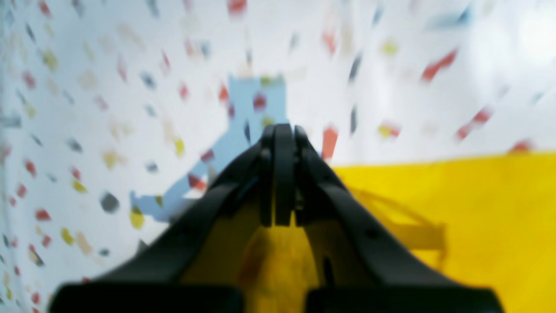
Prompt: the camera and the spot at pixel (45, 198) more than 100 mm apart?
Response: Yes.

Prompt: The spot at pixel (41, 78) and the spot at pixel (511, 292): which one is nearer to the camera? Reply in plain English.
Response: Between the spot at pixel (41, 78) and the spot at pixel (511, 292), the lens is nearest to the spot at pixel (511, 292).

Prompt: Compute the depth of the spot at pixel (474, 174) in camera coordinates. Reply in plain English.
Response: In camera coordinates, the spot at pixel (474, 174) has a depth of 126 mm.

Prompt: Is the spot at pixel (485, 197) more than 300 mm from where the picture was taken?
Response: No.

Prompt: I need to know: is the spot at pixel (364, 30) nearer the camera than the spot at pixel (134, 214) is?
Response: Yes.

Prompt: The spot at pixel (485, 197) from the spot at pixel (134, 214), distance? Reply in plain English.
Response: The distance of the spot at pixel (485, 197) from the spot at pixel (134, 214) is about 212 mm.

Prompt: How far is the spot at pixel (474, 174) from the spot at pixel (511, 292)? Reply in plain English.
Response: The distance of the spot at pixel (474, 174) from the spot at pixel (511, 292) is about 63 mm.

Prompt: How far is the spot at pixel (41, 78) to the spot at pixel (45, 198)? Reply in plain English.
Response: A straight line from the spot at pixel (41, 78) to the spot at pixel (45, 198) would be 91 mm long.

